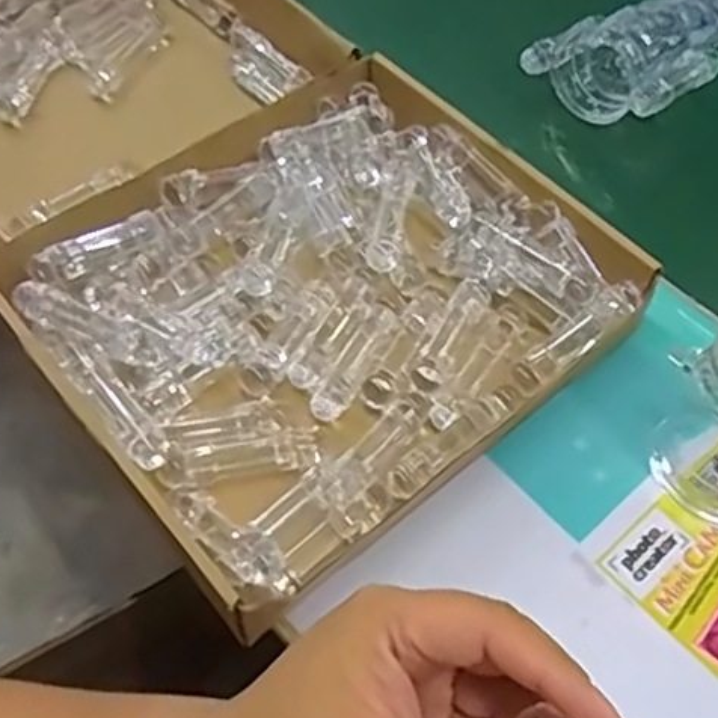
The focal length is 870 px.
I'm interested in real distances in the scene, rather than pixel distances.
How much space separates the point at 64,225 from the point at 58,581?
31.5 centimetres

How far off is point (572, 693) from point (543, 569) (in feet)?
0.778

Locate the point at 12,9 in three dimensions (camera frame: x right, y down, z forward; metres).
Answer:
(-0.273, -0.276, 0.699)

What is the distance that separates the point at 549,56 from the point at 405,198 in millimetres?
206

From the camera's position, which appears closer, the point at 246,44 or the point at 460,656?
the point at 460,656

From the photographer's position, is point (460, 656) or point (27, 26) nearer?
point (460, 656)

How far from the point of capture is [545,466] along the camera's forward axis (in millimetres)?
503

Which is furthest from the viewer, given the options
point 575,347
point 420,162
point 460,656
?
point 420,162

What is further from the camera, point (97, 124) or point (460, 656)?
point (97, 124)

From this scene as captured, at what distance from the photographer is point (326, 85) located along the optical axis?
619 millimetres

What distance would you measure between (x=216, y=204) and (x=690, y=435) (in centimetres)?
33.0

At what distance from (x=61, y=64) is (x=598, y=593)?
1.823 ft

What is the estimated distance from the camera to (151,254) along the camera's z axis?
0.549 metres

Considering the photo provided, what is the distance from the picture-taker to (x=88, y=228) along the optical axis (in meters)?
0.551

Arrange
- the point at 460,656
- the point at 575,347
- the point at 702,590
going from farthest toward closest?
the point at 575,347 → the point at 702,590 → the point at 460,656

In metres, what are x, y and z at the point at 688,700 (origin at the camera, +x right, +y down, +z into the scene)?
(0.167, 0.173, 0.439)

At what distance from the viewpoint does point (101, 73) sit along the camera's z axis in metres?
0.689

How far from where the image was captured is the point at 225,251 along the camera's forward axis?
585 millimetres

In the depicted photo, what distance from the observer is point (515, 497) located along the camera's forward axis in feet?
1.618

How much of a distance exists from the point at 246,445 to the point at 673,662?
25.4 cm

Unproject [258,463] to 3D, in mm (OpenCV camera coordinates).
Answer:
(-56, 59, 495)

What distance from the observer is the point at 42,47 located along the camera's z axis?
0.689 meters

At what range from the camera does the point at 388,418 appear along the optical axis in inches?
19.41
